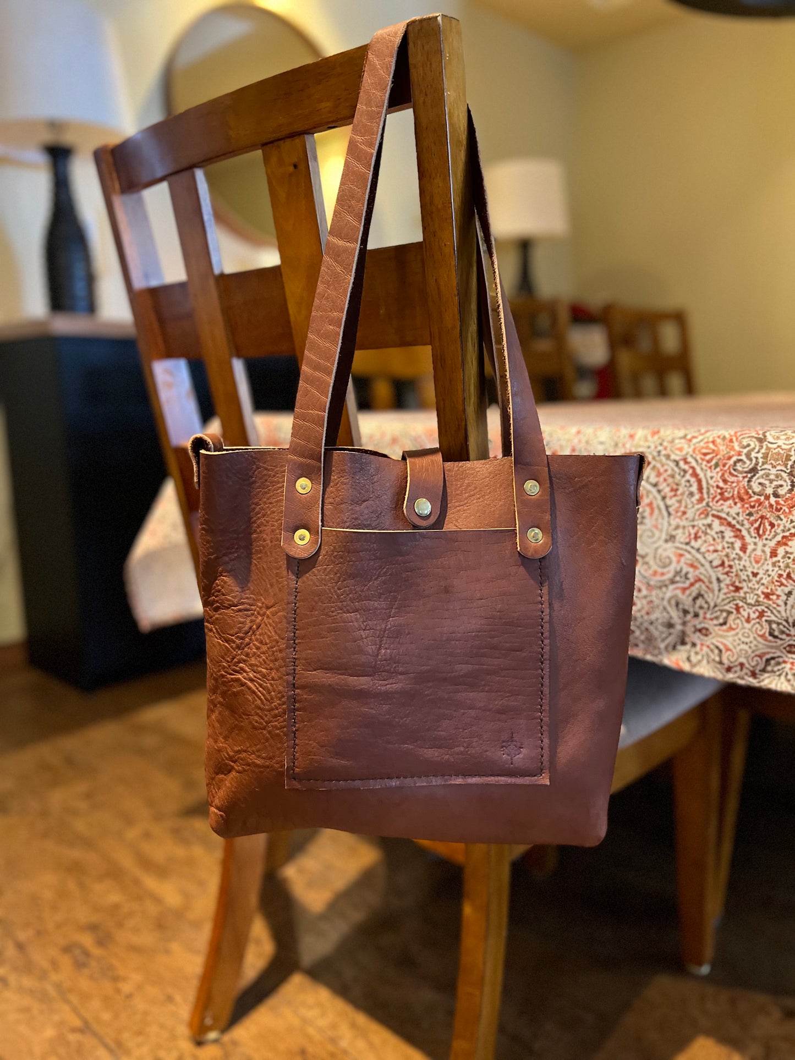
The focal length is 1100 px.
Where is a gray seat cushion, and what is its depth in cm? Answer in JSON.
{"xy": [659, 697], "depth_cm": 116.5}
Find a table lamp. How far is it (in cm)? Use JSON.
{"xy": [527, 206], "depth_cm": 371.3}
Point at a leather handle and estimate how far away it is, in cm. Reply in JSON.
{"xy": [346, 319], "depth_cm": 88.4}
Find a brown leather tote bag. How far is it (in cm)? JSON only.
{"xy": [415, 597], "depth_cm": 86.2}
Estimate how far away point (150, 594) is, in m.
1.636
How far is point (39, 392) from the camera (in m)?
2.439
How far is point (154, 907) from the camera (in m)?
1.523
